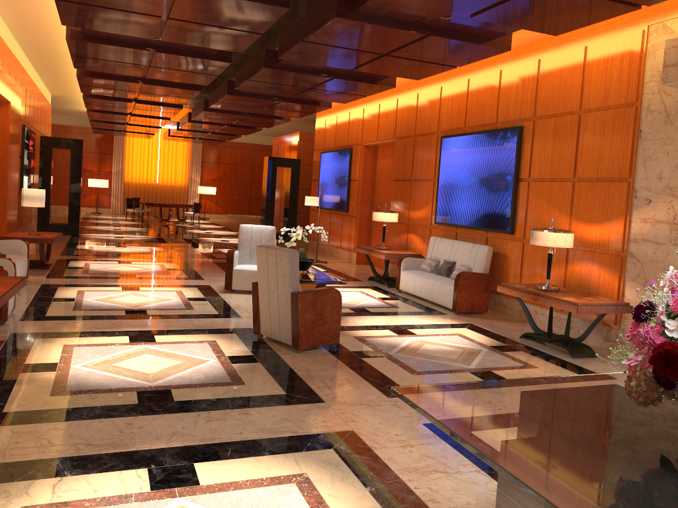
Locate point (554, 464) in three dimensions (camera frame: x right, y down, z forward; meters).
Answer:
(0.63, 0.68, 1.71)

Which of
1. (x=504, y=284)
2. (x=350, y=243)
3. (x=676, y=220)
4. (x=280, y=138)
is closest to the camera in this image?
(x=676, y=220)

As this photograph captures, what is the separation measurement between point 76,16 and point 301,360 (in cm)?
459

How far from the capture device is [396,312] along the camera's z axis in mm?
7763

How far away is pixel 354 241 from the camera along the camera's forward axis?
42.6 feet

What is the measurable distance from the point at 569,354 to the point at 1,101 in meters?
9.90

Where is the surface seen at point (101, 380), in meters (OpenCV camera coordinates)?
(-1.77, 1.11, 4.37)

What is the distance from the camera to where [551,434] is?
1.94 metres

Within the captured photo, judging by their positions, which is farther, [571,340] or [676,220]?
[571,340]

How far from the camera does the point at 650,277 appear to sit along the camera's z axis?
5988 millimetres

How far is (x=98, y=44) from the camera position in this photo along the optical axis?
781cm

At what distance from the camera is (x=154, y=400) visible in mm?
4026

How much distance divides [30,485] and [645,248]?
227 inches

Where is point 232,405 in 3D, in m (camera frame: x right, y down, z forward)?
(-0.73, 1.20, 4.03)

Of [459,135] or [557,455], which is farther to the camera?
[459,135]

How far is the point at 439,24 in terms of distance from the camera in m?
6.25

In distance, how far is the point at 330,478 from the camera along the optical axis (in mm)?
3087

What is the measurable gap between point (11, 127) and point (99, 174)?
53.5 feet

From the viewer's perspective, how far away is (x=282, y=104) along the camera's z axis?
39.3ft

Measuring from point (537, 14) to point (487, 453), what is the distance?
474 cm

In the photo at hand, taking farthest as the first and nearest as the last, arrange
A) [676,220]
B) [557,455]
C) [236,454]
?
[676,220], [236,454], [557,455]

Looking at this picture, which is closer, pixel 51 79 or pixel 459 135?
pixel 459 135

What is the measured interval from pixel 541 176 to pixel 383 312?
8.79ft
